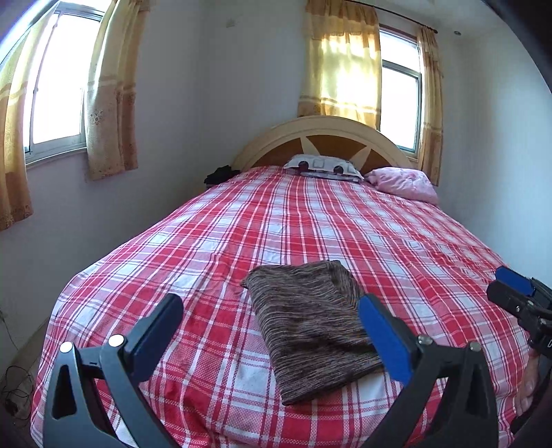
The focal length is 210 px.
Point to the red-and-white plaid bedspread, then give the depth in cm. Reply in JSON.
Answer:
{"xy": [310, 220], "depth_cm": 73.2}

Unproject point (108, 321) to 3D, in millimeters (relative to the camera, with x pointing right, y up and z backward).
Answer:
(-268, -143, -252)

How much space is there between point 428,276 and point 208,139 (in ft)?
6.905

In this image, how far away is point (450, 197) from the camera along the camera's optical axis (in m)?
1.620

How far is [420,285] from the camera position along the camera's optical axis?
424 millimetres

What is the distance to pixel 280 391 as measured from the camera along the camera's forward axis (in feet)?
0.644

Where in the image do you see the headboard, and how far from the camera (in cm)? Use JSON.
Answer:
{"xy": [320, 137], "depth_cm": 171.2}

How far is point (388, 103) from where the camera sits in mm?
1496

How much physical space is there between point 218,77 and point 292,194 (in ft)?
5.231

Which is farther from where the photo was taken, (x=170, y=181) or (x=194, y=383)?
(x=170, y=181)

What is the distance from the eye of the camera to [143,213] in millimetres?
1403

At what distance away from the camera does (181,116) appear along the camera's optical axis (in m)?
1.608

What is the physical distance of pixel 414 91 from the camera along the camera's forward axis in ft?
4.484

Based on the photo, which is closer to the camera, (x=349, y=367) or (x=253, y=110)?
(x=349, y=367)

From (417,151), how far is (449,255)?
1556mm

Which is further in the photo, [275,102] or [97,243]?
[275,102]

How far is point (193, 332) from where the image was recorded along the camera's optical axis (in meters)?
0.275

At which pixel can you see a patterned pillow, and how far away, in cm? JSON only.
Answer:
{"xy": [324, 167], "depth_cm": 151.9}

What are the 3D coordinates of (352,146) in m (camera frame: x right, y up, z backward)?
(0.738, 0.793, -1.678)

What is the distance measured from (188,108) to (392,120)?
1980 mm

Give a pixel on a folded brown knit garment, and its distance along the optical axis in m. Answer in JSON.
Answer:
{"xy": [310, 327], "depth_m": 0.277}
